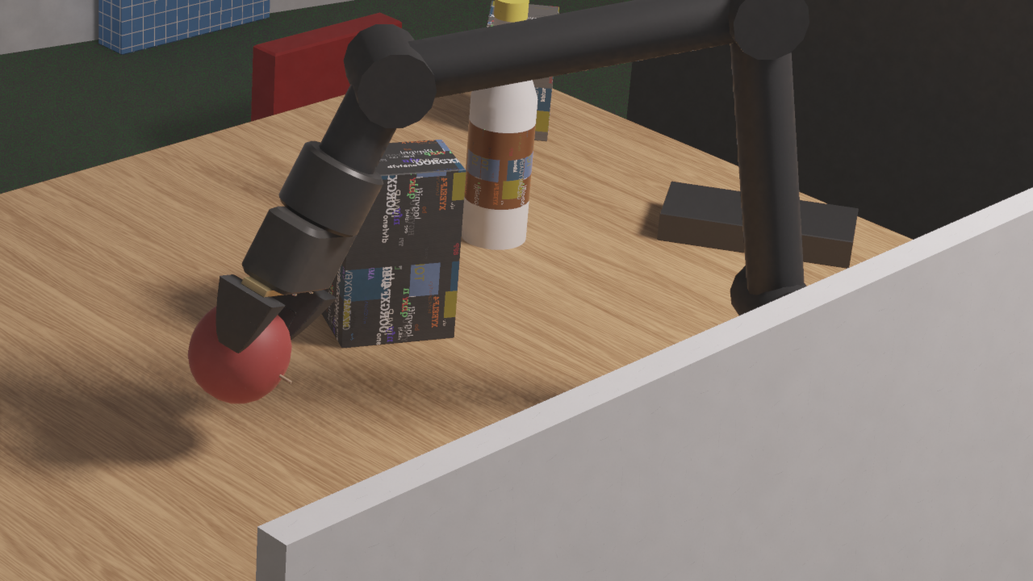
Input: How far is the bottle at (499,155) from me, looking through this camera?
A: 309 centimeters
B: 146 centimeters
C: 212 centimeters
D: 100 centimeters
Output: C
Input: What is the direct line distance between the bottle at (499,155) and the box at (403,252)?
A: 7 centimeters
B: 21 centimeters
C: 13 centimeters
Output: B
Input: Point (500,104) to point (834,107), how far?
A: 39 centimeters
B: 65 centimeters
C: 23 centimeters
D: 14 centimeters
Output: B
Input: What depth does the camera see the box at (403,252) at?
A: 195 centimeters
B: 118 centimeters
Output: A
